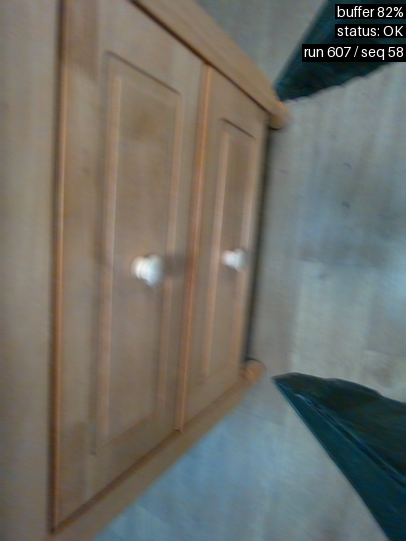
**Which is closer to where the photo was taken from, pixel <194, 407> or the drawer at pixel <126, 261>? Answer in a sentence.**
Pixel <194, 407> and the drawer at pixel <126, 261> differ in depth, and the closer of them is the drawer at pixel <126, 261>.

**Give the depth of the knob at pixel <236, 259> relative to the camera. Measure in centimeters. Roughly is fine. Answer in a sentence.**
The range from the camera to the knob at pixel <236, 259> is 38 centimetres.

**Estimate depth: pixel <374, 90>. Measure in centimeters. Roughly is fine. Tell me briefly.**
Pixel <374, 90> lies at roughly 46 centimetres from the camera.

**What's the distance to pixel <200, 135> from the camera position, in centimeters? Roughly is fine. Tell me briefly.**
Pixel <200, 135> is at a depth of 32 centimetres.

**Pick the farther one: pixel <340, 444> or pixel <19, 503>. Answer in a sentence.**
Checking pixel <340, 444> against pixel <19, 503>, the farther from the camera turns out to be pixel <19, 503>.

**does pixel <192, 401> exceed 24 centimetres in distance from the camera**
Yes.

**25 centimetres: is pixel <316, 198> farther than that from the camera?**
Yes.

